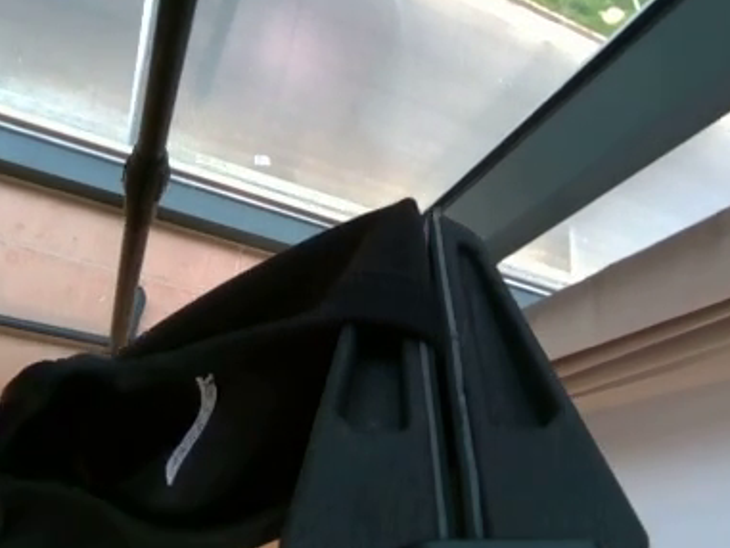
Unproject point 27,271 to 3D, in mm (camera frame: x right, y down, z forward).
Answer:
(-630, -6, 1171)

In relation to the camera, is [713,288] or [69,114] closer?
[713,288]

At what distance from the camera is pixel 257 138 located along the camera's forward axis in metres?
1.23

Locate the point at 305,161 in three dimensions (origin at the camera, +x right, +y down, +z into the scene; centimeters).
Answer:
(-12.0, -23.3, 128.8)

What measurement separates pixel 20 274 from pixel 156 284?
0.24m

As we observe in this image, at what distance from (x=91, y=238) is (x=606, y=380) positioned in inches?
40.39

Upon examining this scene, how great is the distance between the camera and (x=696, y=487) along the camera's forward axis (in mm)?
1192

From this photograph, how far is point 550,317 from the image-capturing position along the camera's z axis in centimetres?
113.8

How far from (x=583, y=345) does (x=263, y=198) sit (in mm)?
724

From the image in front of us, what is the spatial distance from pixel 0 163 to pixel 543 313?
1.07m

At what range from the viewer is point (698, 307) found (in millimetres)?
878

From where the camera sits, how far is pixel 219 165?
1321mm

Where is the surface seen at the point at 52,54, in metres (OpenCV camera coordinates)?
(-0.544, -0.384, 1.082)

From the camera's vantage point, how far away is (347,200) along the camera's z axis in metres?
1.41

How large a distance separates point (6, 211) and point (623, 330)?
44.85 inches

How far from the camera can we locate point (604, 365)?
3.657 feet

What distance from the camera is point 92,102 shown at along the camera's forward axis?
118.9 cm

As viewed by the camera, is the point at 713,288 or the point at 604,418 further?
the point at 604,418

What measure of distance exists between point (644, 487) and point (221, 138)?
1.12m

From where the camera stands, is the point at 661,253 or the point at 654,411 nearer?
the point at 661,253

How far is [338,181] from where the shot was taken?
4.396 ft
